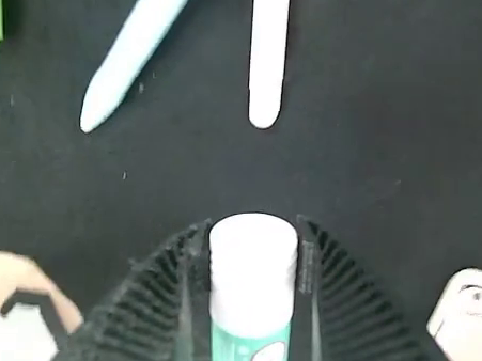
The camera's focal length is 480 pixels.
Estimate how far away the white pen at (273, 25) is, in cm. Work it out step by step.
True size ≈ 1.3 cm
Opposite edges: (252, 24), (286, 26)
Size in the image = sqrt((286 - 252)^2 + (26 - 24)^2) = 34 px
Distance = focal length * true size / size in the image = 480 * 1.3 / 34 = 18.4 cm
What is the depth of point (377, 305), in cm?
9.9
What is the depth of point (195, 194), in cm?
20.5
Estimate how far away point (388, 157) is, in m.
0.21
